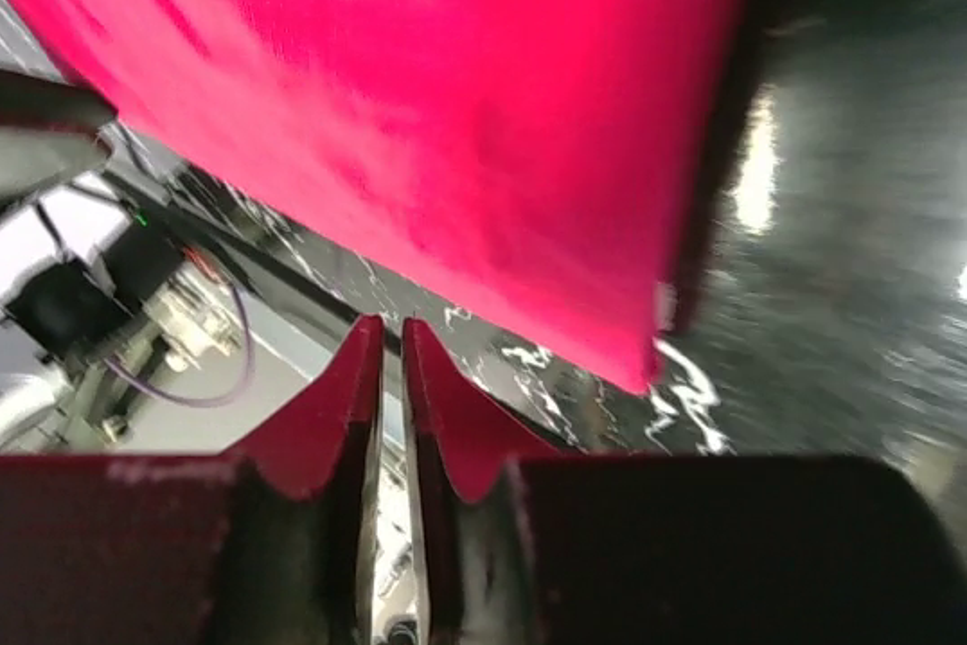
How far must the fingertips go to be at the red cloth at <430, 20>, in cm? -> 8 centimetres.
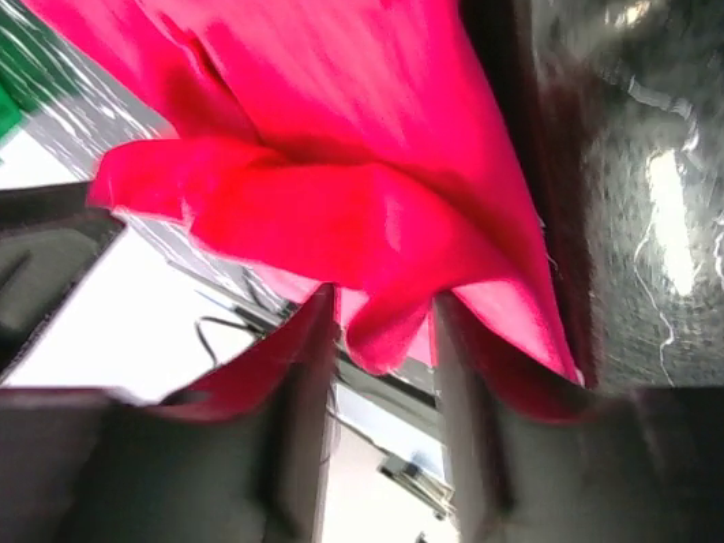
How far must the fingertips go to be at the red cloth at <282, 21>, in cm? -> 8 centimetres.
